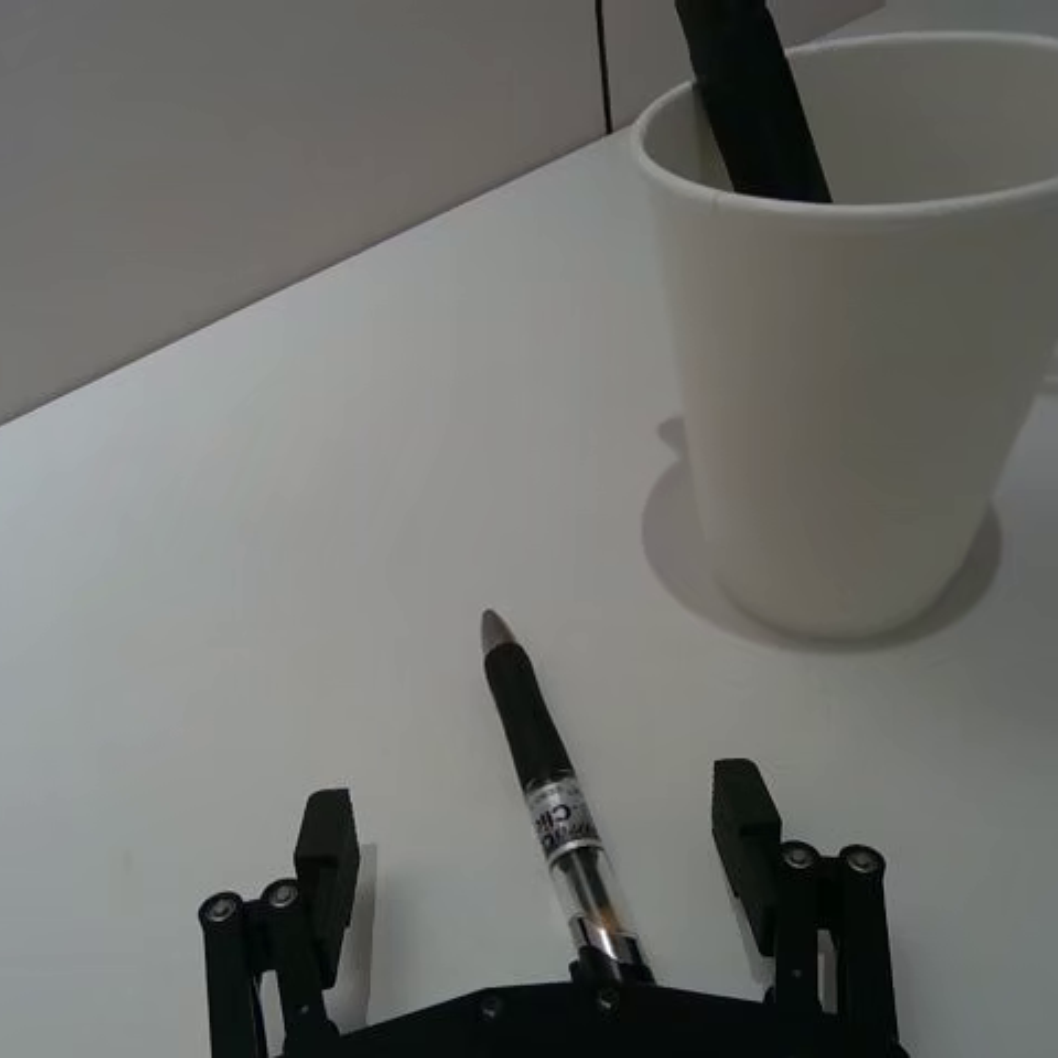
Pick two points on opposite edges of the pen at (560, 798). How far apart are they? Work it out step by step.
Physical span ≈ 1.1 cm
Opposite edges: (530, 809), (580, 792)
Apparent span = sqrt((580 - 530)^2 + (809 - 792)^2) = 53 px
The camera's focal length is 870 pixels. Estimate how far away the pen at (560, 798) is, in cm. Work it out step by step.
Distance = focal length * physical span / apparent span = 870 * 1.1 / 53 = 18.1 cm
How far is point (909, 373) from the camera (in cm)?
14.7
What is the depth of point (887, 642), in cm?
21.1
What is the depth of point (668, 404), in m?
0.296
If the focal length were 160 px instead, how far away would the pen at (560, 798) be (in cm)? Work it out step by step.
Distance = focal length * physical span / apparent span = 160 * 1.1 / 53 = 3.3 cm
